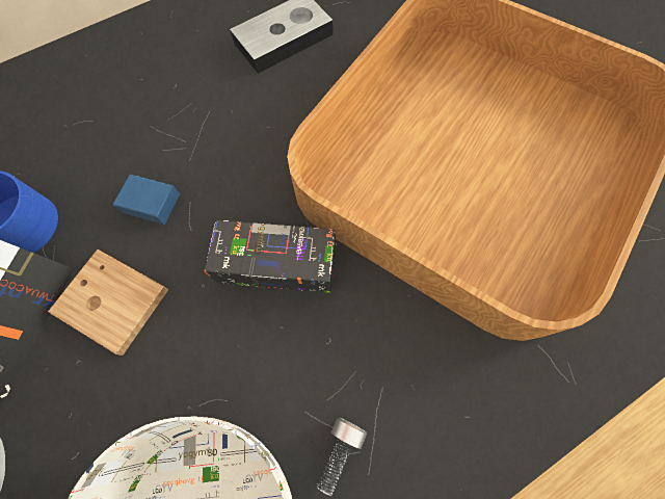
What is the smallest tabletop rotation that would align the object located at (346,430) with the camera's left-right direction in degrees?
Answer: 64 degrees.
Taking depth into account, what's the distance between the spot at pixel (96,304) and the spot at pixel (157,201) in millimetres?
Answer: 98 mm.
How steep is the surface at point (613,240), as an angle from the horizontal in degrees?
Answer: 90 degrees.
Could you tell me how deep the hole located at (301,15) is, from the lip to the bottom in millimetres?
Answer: 8 mm.
